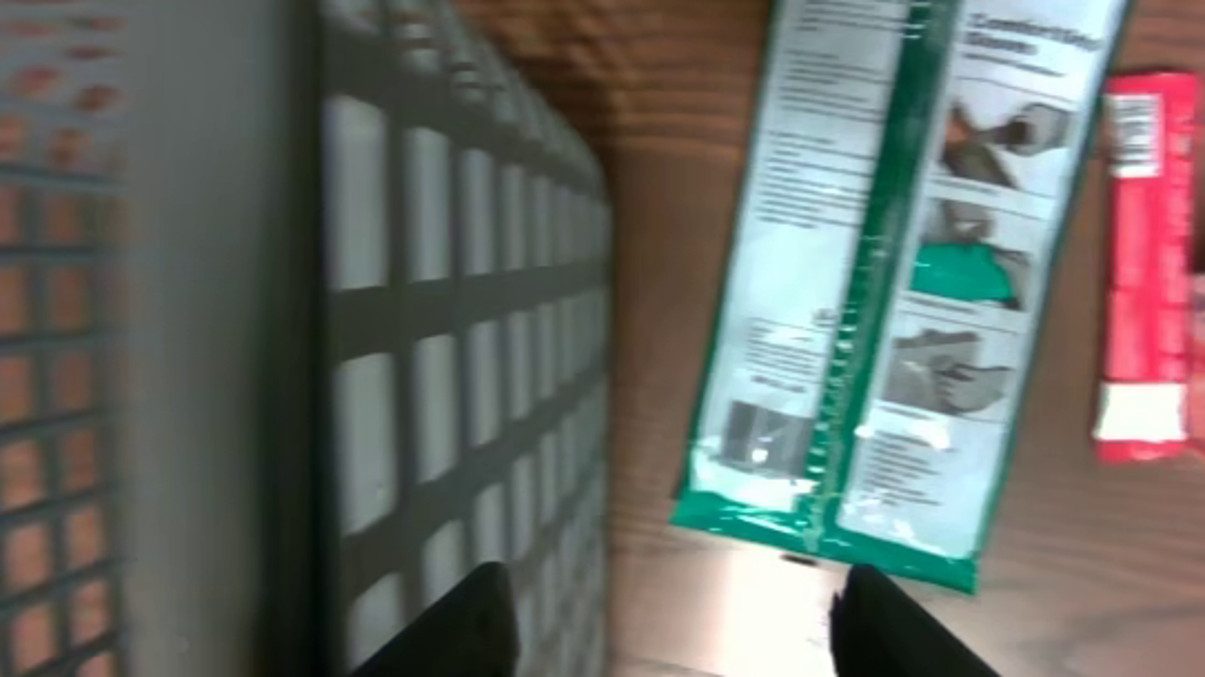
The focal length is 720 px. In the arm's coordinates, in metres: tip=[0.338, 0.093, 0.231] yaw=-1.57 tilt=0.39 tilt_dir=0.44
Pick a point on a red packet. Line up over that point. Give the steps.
Red packet: pixel (1152, 100)
Going straight down, the gripper lands at: (754, 372)
Error right in the image ≈ 0.154 m
Error up in the image ≈ 0.113 m
Image right, in the arm's axes = (cos(yaw), sin(yaw)) = (cos(-1.57), sin(-1.57)) = (0.001, -1.000)
Image up, in the arm's axes = (-sin(yaw), cos(yaw)) = (1.000, 0.001)
Move = error right · image right + error up · image up = 0.154 · (0.001, -1.000) + 0.113 · (1.000, 0.001) = (0.113, -0.154) m
Goal = tip + move = (0.338, 0.093) + (0.113, -0.154) = (0.451, -0.061) m
Distance to move = √(0.113² + (-0.154)²) = 0.191 m
Lined up before moving (within 0.02 m)? 0.191 ≥ 0.02, so no
